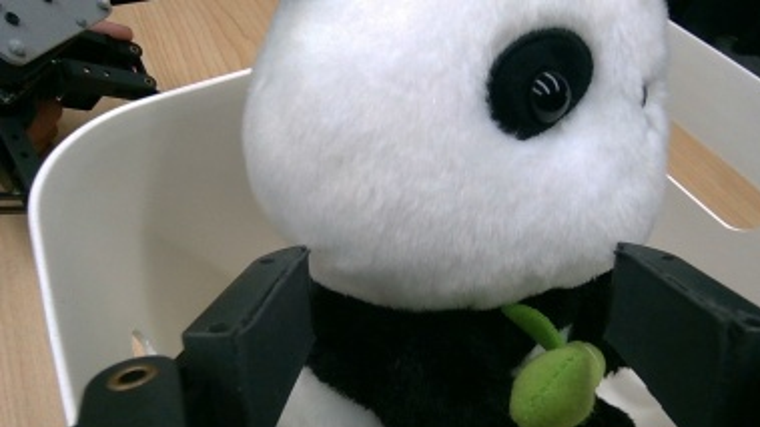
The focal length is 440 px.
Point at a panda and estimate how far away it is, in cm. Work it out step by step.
Position in the image: (456, 123)
Edge pixels: (285, 240), (644, 240)
Size in the image = 644 - 285 = 359 px
Actual size ≈ 7.3 cm
Distance from the camera = focal length · actual size / size in the image = 440 · 7.3 / 359 = 8.9 cm
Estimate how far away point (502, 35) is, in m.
0.09
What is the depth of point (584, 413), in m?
0.09
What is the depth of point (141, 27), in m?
0.40
